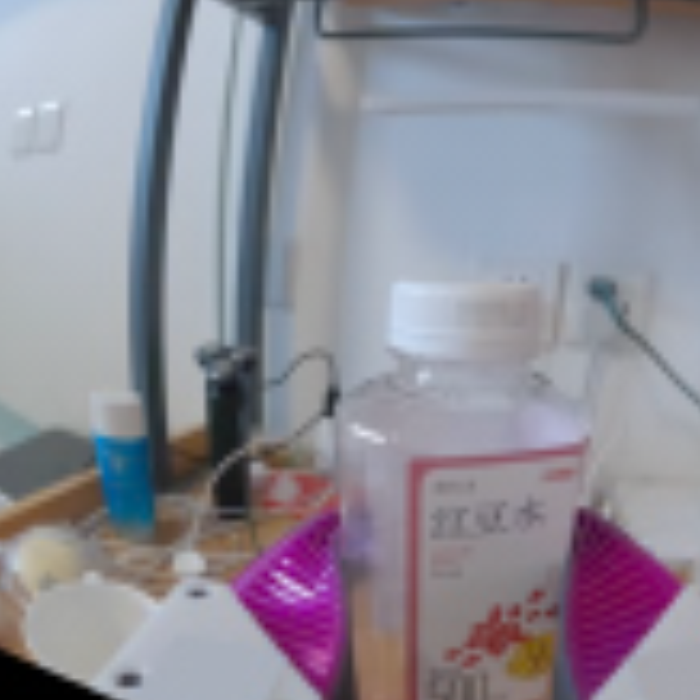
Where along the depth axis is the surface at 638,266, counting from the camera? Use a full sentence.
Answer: Along the camera's viewing axis, the surface at 638,266 is 47.7 cm out.
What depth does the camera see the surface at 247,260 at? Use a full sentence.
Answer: The distance between the lens and the surface at 247,260 is 58.3 cm.
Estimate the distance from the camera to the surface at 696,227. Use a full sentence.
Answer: The camera depth at the surface at 696,227 is 44.7 cm.
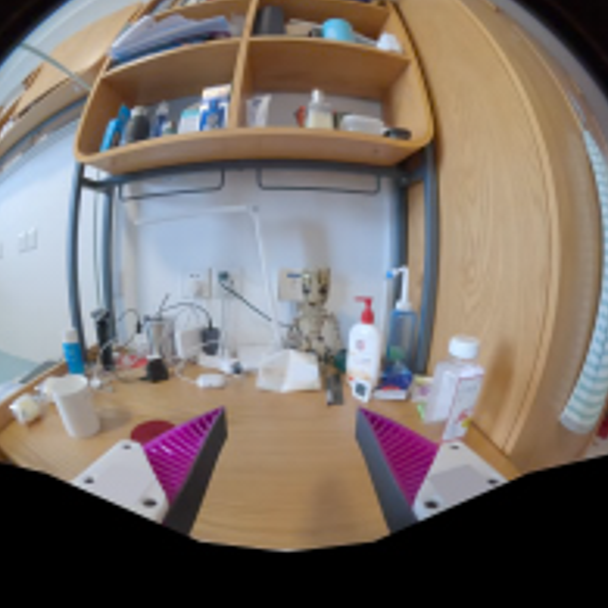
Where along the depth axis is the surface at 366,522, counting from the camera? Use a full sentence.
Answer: Along the camera's viewing axis, the surface at 366,522 is 22.1 cm out.
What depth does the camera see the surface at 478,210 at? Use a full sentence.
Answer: The distance between the lens and the surface at 478,210 is 39.1 cm.
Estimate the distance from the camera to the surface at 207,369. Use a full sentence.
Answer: The camera depth at the surface at 207,369 is 62.2 cm.
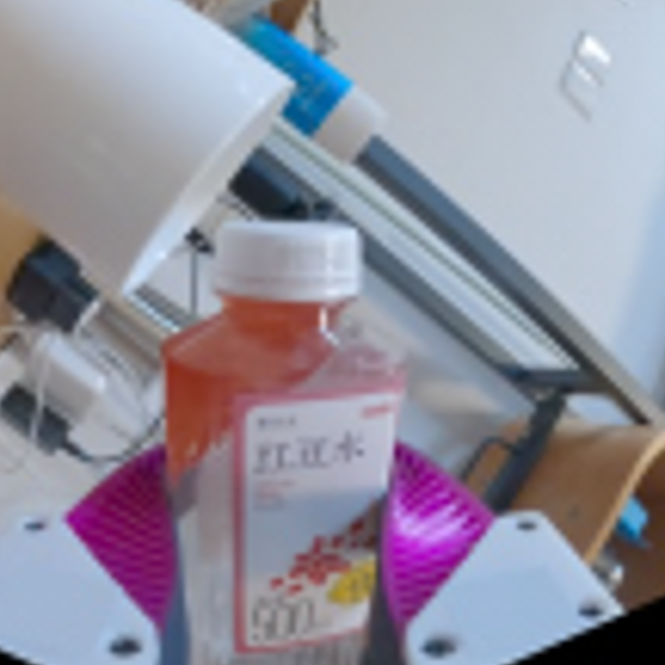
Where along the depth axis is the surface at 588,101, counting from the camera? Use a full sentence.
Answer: Along the camera's viewing axis, the surface at 588,101 is 77.1 cm out.
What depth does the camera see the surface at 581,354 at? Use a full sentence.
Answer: The distance between the lens and the surface at 581,354 is 46.1 cm.
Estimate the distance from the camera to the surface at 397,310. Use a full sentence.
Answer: The camera depth at the surface at 397,310 is 62.9 cm.
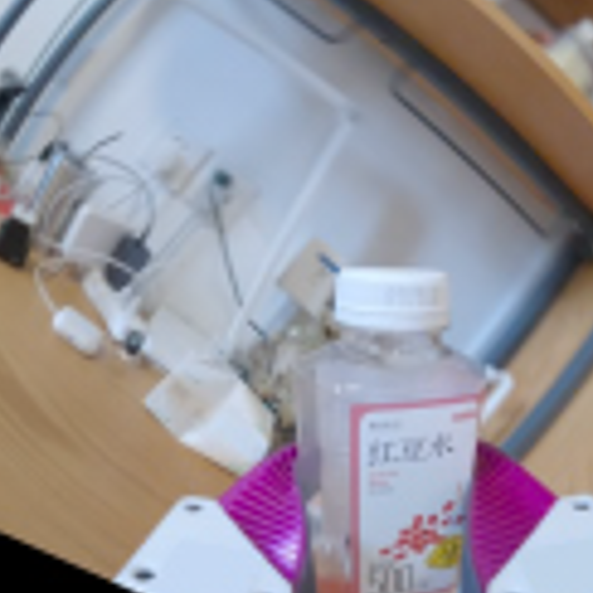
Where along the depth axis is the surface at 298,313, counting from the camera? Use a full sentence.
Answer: Along the camera's viewing axis, the surface at 298,313 is 60.2 cm out.
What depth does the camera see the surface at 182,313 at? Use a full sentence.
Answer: The distance between the lens and the surface at 182,313 is 61.3 cm.
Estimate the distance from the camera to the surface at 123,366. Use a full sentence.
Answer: The camera depth at the surface at 123,366 is 43.9 cm.
